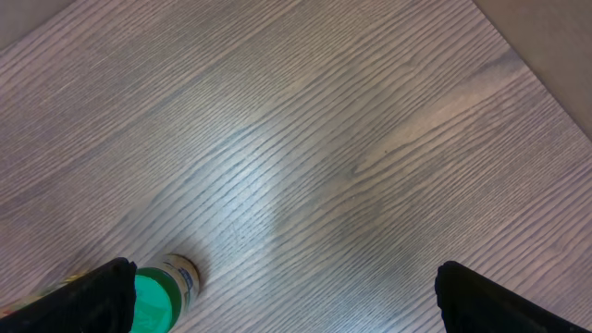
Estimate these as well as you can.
Q1. How far are the gripper fingertips from the green-lidded jar in cm?
A1. 22.4cm

